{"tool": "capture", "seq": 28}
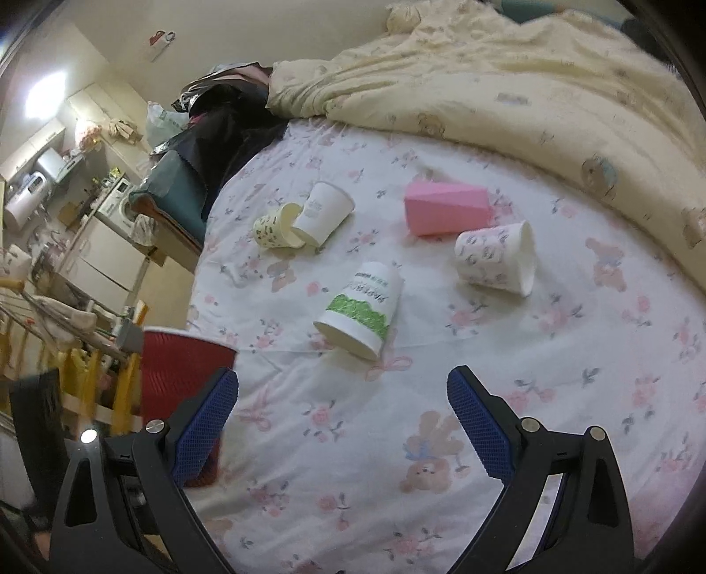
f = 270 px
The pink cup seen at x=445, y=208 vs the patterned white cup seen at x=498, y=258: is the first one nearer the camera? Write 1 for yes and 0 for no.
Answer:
0
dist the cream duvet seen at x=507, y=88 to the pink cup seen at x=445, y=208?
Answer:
~287 mm
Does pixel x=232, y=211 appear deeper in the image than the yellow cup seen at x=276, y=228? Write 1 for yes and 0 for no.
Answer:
1
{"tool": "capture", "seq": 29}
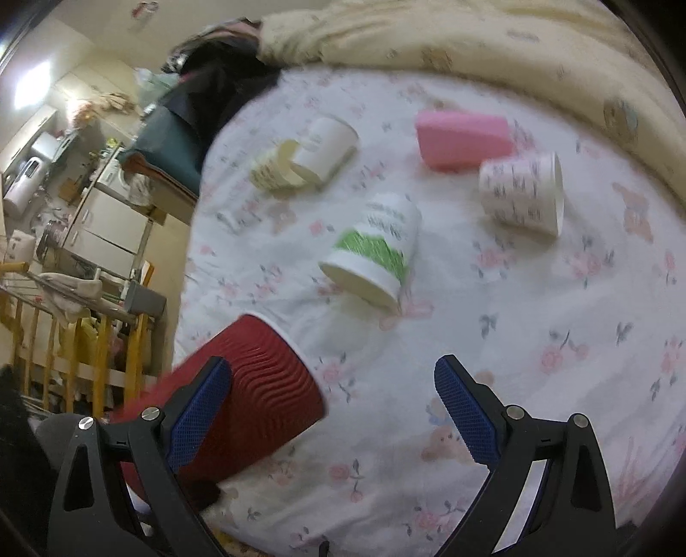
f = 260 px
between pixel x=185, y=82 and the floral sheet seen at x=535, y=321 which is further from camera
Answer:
pixel x=185, y=82
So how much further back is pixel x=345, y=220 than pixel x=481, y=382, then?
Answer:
~124 mm
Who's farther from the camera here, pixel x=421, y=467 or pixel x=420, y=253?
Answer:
pixel x=420, y=253
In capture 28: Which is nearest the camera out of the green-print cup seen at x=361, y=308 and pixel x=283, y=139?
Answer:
the green-print cup seen at x=361, y=308
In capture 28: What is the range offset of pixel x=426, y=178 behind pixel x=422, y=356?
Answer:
~122 mm
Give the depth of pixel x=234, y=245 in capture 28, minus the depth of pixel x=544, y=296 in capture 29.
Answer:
326 mm
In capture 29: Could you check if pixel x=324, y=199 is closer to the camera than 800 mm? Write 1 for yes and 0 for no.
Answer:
1
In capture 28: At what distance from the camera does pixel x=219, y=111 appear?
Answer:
~765 mm
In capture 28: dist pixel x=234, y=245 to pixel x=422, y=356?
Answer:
~400 mm
